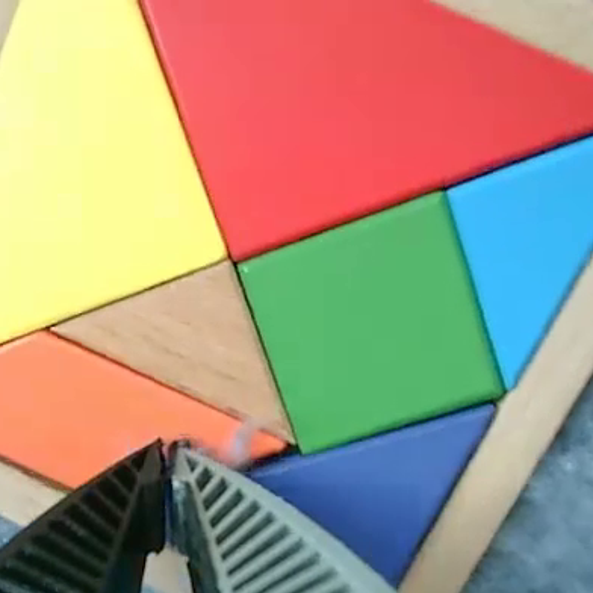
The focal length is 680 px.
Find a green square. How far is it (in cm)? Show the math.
Location: (365, 306)
Opposite edges: (268, 357), (473, 293)
Span in the image = √((473 − 268)² + (357 − 293)²) = 215 px
Actual span ≈ 3.5 cm
Distance from the camera = focal length × actual span ÷ span in the image = 680 × 3.5 ÷ 215 = 11.1 cm
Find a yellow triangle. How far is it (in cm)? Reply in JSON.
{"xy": [76, 211], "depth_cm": 11.9}
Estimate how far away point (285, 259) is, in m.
0.12
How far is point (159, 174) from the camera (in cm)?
11.6
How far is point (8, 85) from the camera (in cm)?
11.7
